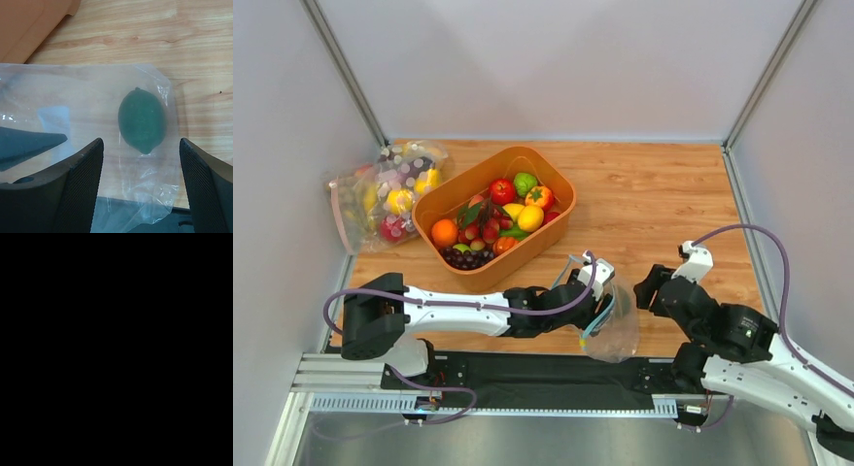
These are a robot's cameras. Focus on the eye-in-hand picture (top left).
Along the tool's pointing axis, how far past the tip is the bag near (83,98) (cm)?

About 17.1cm.

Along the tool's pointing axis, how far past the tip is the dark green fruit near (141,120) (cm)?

About 10.1cm.

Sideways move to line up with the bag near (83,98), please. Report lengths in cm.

Left: 10.2cm.

